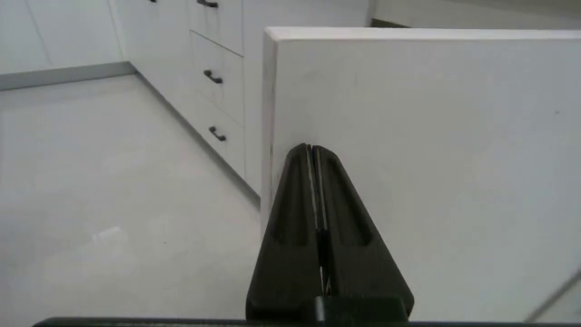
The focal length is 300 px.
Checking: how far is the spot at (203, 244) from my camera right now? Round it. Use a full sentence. From where the picture was taken, the spot at (203, 244) is about 0.96 meters away.
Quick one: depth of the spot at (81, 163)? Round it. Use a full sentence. Judging by eye, the spot at (81, 163) is 1.29 meters from the camera.
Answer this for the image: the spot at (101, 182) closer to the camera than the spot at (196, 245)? nope
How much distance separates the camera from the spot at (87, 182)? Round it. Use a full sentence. The spot at (87, 182) is at a depth of 1.18 meters.
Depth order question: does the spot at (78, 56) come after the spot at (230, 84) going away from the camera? yep
